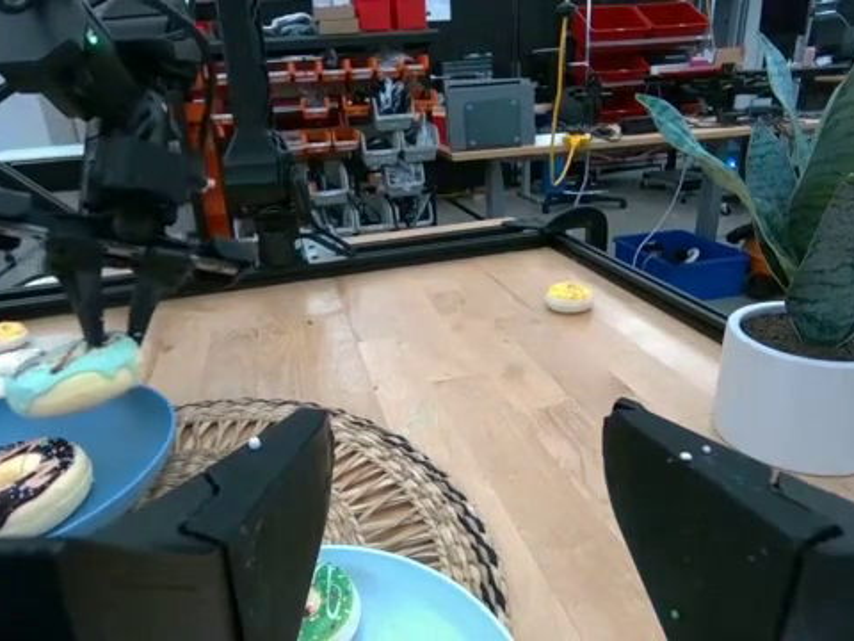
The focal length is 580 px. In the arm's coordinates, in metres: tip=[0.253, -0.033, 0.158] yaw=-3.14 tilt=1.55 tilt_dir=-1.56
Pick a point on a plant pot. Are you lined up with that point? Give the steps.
Plant pot: at (803, 408)
Spot straight below the gripper: below the picture
Gap right in the picture ≈ 0.200 m
Gap up in the picture ≈ 0.194 m
Picture right, in the arm's axes = (cos(yaw), sin(yaw)) = (cos(-3.14), sin(-3.14)) = (-1.000, -0.002)
Picture up, in the arm's axes = (-sin(yaw), cos(yaw)) = (0.002, -1.000)
Move = gap right × picture right + gap up × picture up = 0.200 × (-1.000, -0.002) + 0.194 × (0.002, -1.000) = (-0.200, -0.194) m
Goal = tip + move = (0.253, -0.033) + (-0.200, -0.194) = (0.053, -0.227) m
Length of the move = √((-0.200)² + (-0.194)²) = 0.279 m
Lined up (within 0.02 m)? 0.279 ≥ 0.02, so no
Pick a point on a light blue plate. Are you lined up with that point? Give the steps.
Light blue plate: at (121, 430)
Spot straight below the gripper: below the picture
Gap right in the picture ≈ -0.224 m
Gap up in the picture ≈ 0.240 m
Picture right, in the arm's axes = (cos(yaw), sin(yaw)) = (cos(-3.14), sin(-3.14)) = (-1.000, -0.002)
Picture up, in the arm's axes = (-sin(yaw), cos(yaw)) = (0.002, -1.000)
Move = gap right × picture right + gap up × picture up = -0.224 × (-1.000, -0.002) + 0.240 × (0.002, -1.000) = (0.224, -0.240) m
Goal = tip + move = (0.253, -0.033) + (0.224, -0.240) = (0.477, -0.273) m
Length of the move = √(0.224² + (-0.240)²) = 0.328 m
Lined up (within 0.02 m)? 0.328 ≥ 0.02, so no
